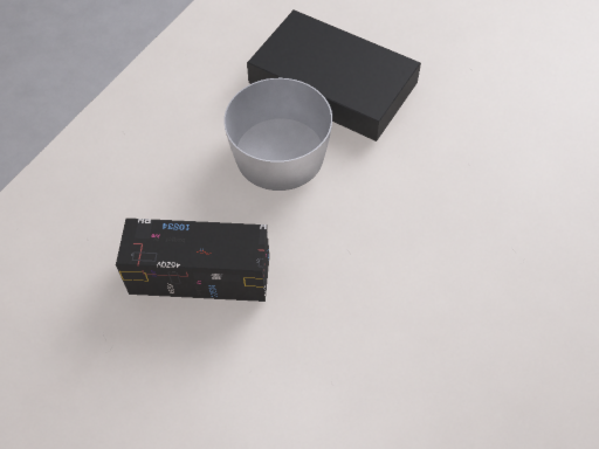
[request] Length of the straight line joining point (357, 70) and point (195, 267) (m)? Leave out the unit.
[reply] 0.228
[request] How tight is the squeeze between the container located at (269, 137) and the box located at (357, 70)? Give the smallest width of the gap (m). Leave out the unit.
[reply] 0.012
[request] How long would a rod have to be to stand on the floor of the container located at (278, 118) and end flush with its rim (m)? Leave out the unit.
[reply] 0.042
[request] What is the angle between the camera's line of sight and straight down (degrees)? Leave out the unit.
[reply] 32
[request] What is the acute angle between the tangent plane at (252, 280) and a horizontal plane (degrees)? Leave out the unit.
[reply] 90
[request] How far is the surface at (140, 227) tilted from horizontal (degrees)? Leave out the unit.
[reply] 0
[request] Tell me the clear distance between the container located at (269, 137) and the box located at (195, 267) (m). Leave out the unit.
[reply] 0.054
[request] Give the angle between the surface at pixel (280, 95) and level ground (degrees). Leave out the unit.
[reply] 83
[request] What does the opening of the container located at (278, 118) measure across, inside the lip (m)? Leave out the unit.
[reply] 0.080
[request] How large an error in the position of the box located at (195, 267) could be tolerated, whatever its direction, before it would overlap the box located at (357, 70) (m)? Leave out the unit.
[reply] 0.135
